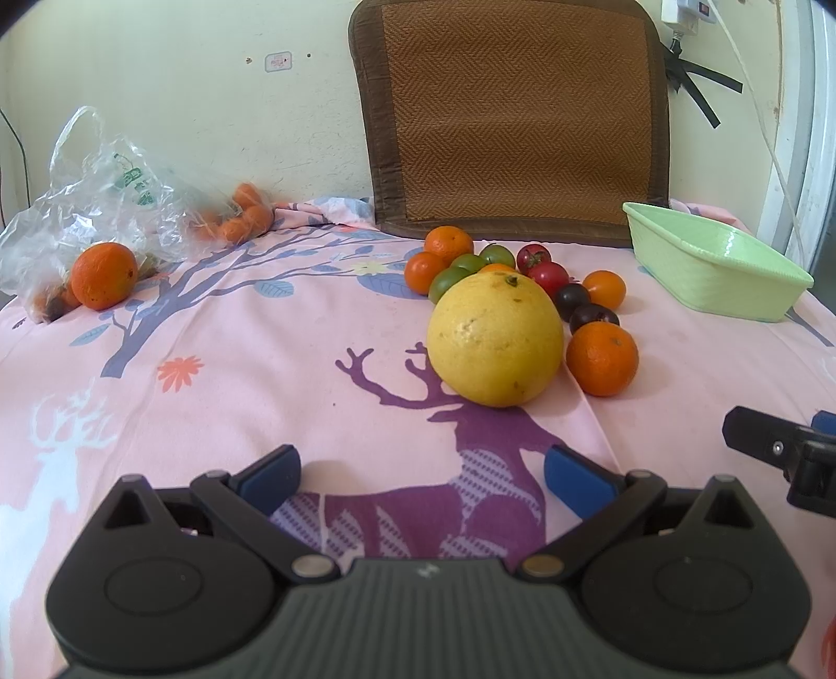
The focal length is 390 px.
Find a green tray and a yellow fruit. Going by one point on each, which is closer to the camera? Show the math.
Green tray: pixel (718, 269), depth ≈ 23.0 cm
Yellow fruit: pixel (495, 333), depth ≈ 15.7 cm
Depths: 15.7 < 23.0
Closer: yellow fruit
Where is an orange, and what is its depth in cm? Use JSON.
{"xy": [602, 354], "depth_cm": 17.6}
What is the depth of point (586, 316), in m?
0.213
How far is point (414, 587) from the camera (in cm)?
5.4
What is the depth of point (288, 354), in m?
0.216
